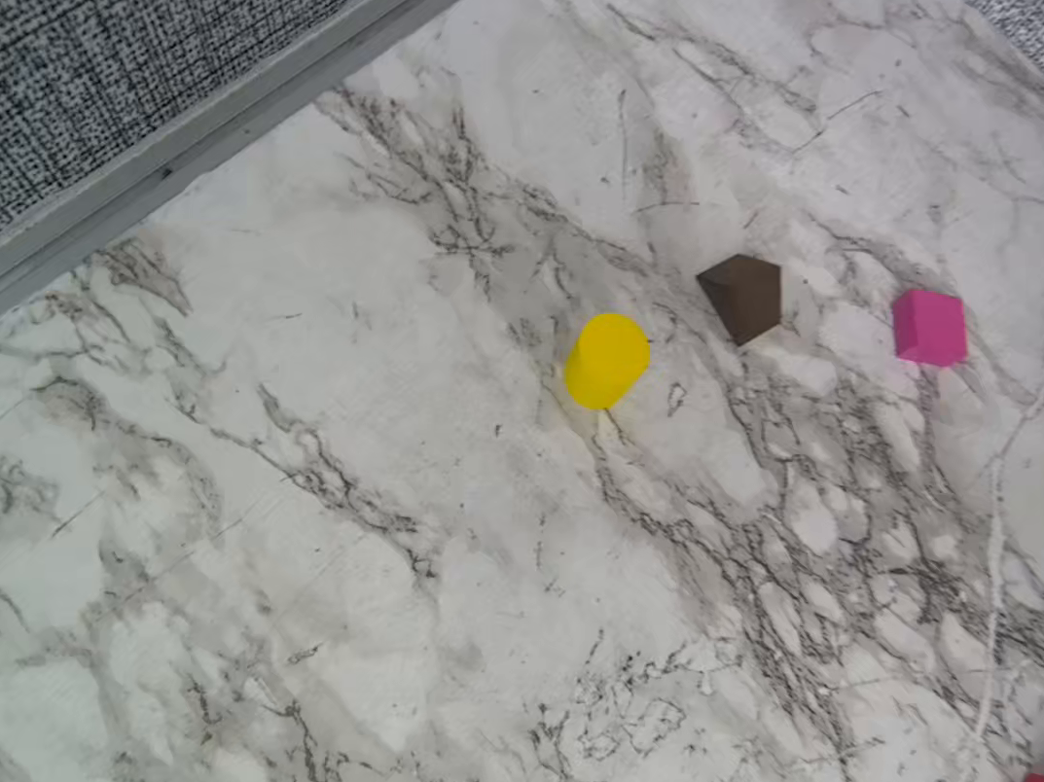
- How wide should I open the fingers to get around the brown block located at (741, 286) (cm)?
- 3.3cm.
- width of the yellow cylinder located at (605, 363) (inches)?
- 1.5in.
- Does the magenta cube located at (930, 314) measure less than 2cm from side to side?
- No.
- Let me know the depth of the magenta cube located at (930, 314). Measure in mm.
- 324mm.
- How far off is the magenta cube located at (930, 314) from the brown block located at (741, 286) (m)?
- 0.104m.
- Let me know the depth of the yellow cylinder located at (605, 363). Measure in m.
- 0.263m.
